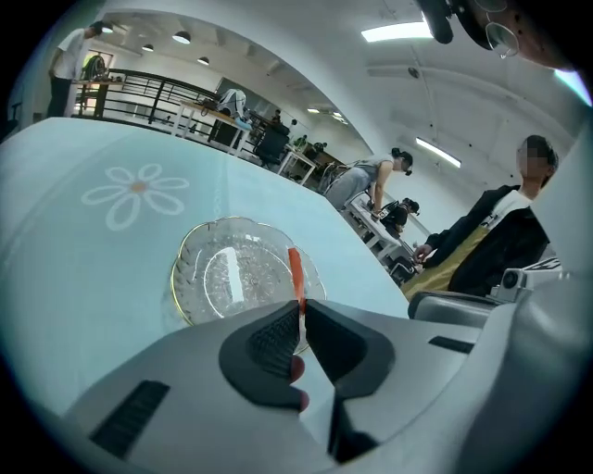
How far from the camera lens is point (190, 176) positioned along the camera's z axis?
21.3cm

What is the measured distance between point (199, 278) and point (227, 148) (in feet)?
10.200

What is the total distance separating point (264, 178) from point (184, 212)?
29.0cm

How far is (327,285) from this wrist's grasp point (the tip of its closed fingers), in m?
0.128

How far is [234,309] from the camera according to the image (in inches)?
4.53

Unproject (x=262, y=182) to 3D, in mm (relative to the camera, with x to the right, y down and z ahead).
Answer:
(-100, -146, 376)

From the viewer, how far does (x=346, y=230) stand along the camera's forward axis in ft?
1.664

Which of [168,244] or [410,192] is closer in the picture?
[168,244]

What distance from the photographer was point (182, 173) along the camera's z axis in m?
0.204

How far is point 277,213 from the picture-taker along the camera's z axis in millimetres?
304

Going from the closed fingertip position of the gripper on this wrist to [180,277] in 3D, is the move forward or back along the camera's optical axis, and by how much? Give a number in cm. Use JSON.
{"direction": "back", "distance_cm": 2.0}

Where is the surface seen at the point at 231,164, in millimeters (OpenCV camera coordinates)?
(-186, -196, 346)

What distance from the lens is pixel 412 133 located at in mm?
2700

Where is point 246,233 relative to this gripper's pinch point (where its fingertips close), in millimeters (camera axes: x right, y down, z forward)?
(-70, -54, 55)

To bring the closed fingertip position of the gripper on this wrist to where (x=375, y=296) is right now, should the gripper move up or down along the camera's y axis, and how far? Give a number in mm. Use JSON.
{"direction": "down", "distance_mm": 92}

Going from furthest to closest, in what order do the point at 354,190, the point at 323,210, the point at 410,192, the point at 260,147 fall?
the point at 410,192 > the point at 260,147 > the point at 354,190 > the point at 323,210

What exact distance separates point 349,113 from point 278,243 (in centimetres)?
385.0

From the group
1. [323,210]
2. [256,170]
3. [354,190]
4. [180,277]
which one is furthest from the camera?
[354,190]

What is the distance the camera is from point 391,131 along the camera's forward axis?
3.236 m

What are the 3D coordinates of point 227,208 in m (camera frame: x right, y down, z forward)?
(-0.118, -0.043, 0.218)

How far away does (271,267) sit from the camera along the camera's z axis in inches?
6.54

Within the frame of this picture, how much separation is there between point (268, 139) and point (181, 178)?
2630mm

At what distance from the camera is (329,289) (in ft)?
0.726

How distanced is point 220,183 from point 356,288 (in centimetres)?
35.1

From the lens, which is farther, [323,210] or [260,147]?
[260,147]

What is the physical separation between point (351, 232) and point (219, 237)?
48.2 cm

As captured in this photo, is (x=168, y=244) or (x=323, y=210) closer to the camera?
(x=168, y=244)
